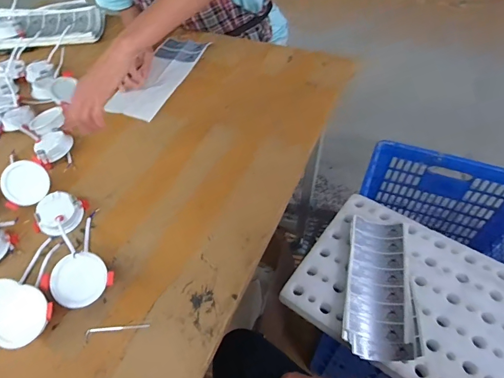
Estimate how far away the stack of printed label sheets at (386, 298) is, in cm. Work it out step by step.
Edge pixels: (380, 222), (379, 362)
Real size ≈ 31.4 cm
Apparent size = sqrt((380 - 379)^2 + (362 - 222)^2) = 140 px
Focal length ≈ 370 px
Distance = focal length * real size / apparent size = 370 * 31.4 / 140 = 83.0 cm
